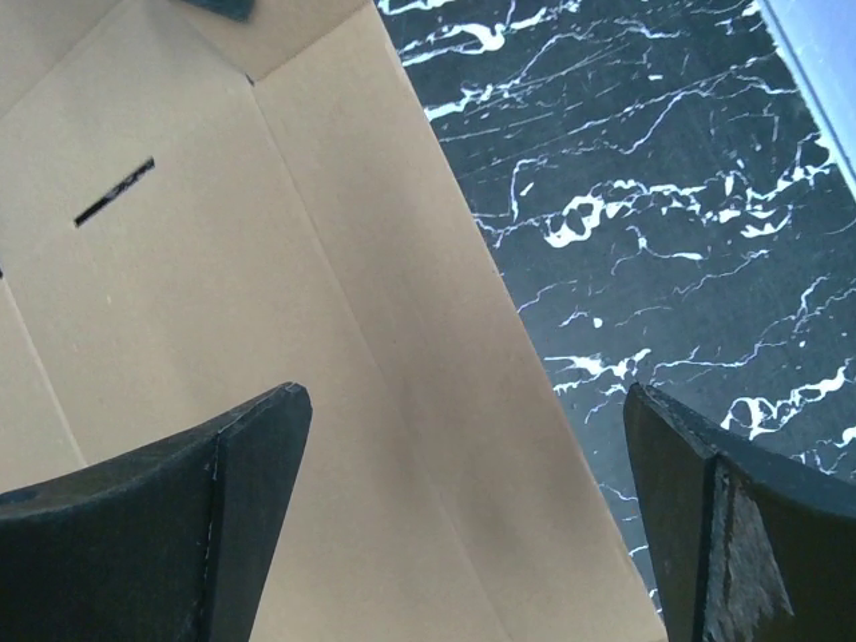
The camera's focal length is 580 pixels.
Estimate the camera's range to the cardboard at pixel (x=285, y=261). [inches] Just the number.
=> 9.2
Do we move right or left to line up with the cardboard?
=> left
how far till the fingertips are even with the thin dark slit at pixel (x=131, y=179)
[inches] Just the number.
=> 5.2
How far is the thin dark slit at pixel (x=131, y=179) displaced sideways from the gripper fingers in inches? Just the number. Count left as positive.
=> 5.9
